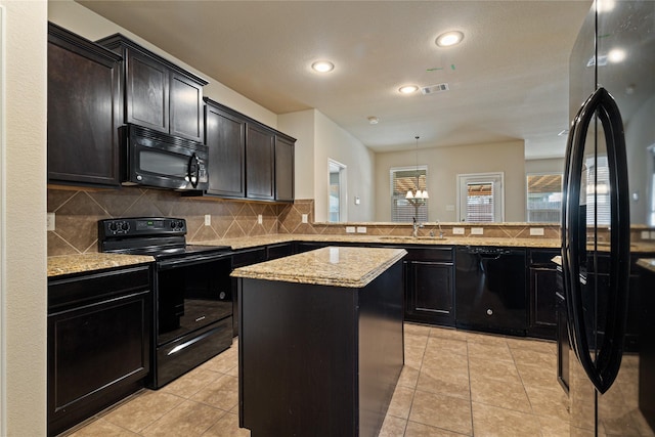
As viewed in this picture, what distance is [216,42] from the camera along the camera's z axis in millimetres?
2641

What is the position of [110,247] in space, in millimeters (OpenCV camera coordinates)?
(-1578, 208, 2258)

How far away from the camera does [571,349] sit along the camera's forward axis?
1209 mm

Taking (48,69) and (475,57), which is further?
(475,57)

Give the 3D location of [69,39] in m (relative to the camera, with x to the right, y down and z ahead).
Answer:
(-1.49, -1.03, 1.80)

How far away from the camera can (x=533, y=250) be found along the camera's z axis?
9.45 ft

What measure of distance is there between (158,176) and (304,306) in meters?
1.66

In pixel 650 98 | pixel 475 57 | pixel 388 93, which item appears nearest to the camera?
pixel 650 98

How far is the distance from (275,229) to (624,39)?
13.3 feet

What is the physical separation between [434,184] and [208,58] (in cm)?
527

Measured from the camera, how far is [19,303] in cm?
126

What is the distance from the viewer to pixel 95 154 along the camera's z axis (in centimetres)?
193

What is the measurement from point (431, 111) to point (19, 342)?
4611mm

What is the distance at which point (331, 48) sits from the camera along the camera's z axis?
2.73 metres

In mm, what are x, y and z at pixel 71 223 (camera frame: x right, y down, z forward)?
(-1715, 34, 2082)

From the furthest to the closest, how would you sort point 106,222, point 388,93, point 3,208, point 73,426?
point 388,93 > point 106,222 > point 73,426 > point 3,208

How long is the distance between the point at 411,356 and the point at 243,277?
5.79ft

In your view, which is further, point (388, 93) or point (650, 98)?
point (388, 93)

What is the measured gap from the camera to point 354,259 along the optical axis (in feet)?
5.56

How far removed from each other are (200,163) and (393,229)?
2508 mm

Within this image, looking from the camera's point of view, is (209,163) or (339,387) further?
(209,163)

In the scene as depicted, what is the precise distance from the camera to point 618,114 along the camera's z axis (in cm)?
73

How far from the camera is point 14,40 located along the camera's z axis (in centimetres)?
124
